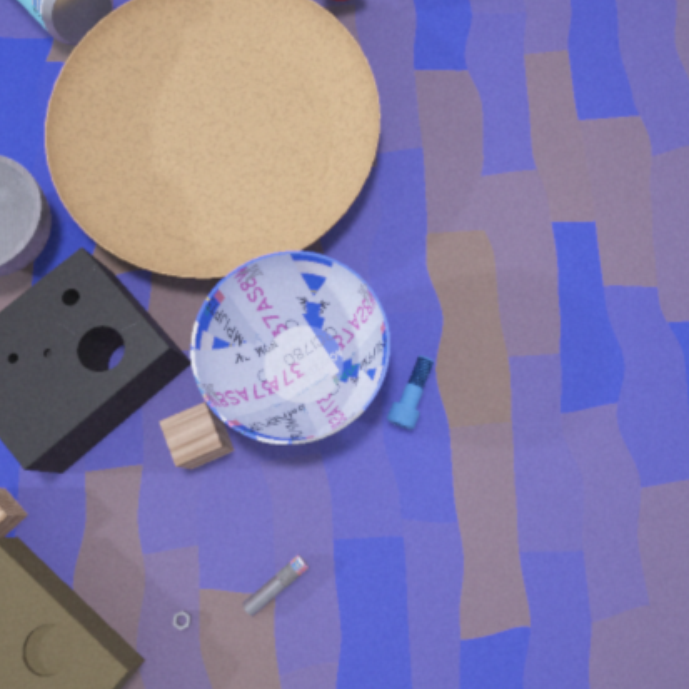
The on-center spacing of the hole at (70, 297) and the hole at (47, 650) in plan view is 21 centimetres.
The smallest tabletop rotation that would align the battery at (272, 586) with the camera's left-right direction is 39°.
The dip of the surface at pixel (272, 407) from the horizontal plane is 51°.
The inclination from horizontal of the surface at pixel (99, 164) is 25°.
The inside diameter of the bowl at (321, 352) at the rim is 11 centimetres.
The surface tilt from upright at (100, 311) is 90°.
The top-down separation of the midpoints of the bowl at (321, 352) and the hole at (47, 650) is 22 centimetres.
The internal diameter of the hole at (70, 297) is 1 centimetre.
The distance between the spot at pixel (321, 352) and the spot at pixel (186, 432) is 10 centimetres.
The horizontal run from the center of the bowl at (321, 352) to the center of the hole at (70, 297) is 14 centimetres.
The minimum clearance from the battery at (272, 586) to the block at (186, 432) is 8 centimetres.
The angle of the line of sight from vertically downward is 16°.
